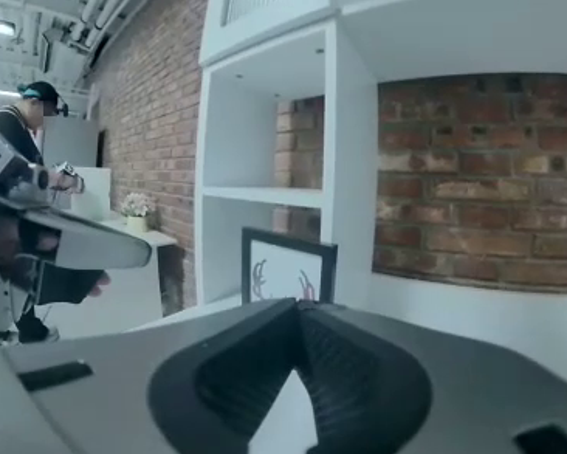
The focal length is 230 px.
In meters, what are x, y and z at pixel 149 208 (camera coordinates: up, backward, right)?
(0.078, -1.147, -0.706)

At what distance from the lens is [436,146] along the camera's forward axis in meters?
0.45

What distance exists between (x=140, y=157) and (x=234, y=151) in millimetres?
1197

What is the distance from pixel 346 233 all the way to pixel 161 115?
1.26 m

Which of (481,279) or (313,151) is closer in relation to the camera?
(481,279)

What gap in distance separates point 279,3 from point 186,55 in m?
0.99

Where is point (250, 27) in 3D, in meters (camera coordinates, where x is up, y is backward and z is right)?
(0.326, -0.298, -0.060)

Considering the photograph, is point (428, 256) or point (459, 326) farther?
point (428, 256)

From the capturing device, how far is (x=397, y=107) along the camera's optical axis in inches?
18.71

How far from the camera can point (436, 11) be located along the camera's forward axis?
0.18 meters

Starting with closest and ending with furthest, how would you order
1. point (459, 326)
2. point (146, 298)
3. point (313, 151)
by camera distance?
point (459, 326) → point (313, 151) → point (146, 298)

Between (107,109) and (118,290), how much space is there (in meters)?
1.95

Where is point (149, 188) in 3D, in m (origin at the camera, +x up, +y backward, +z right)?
(0.204, -1.265, -0.791)

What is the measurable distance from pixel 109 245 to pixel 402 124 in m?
0.58

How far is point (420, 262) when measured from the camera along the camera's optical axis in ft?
1.68

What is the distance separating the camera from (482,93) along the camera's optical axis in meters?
0.36

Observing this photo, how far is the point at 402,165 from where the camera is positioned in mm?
498

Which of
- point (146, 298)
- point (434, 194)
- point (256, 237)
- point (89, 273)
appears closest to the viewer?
point (89, 273)

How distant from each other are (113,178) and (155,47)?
1.11 m

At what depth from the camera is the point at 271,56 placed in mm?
328

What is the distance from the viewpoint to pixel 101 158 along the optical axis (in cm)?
193.0

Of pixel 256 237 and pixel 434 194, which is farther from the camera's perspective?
pixel 434 194

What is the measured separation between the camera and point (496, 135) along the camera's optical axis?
0.36m
